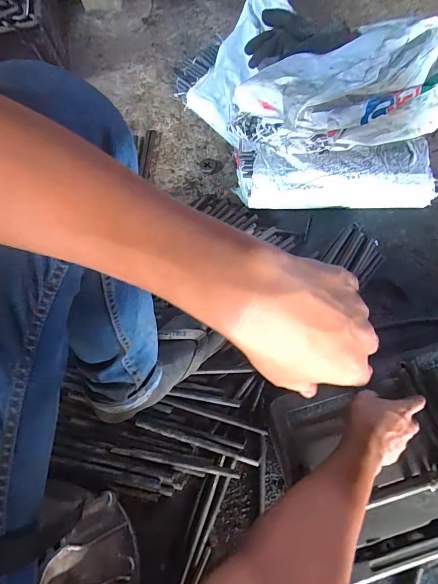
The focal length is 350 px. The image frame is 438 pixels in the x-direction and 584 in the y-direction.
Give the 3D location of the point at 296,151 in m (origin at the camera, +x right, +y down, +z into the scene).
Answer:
(0.137, -0.250, 0.615)

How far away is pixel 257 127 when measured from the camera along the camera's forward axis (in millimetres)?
620

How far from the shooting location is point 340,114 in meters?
0.548

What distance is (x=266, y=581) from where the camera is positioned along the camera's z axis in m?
0.237

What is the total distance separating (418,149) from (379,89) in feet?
0.589

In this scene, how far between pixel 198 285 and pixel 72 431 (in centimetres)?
54.6

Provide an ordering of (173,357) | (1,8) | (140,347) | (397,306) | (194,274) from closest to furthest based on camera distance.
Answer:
(194,274) → (140,347) → (173,357) → (397,306) → (1,8)

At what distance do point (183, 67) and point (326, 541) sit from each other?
0.963m

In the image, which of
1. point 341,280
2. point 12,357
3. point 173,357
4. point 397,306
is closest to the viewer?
point 341,280

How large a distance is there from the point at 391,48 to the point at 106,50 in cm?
85.4

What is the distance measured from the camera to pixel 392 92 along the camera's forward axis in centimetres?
56.6

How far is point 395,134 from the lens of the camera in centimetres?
65.4

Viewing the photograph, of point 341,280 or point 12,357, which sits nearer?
point 341,280

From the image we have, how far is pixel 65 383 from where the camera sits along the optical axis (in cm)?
64.7

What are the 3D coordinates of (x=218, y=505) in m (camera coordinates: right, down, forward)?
(0.001, 0.327, 0.557)

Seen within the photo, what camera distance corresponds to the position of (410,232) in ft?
2.333

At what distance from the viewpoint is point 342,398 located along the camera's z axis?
547 millimetres

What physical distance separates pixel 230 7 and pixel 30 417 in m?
1.120

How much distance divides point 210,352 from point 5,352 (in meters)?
0.373

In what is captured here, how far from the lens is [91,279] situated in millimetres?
341

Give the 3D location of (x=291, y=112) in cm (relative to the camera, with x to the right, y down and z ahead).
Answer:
(11.3, -27.7, 53.4)

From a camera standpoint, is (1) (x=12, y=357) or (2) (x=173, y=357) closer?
(1) (x=12, y=357)

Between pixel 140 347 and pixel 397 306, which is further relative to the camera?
pixel 397 306
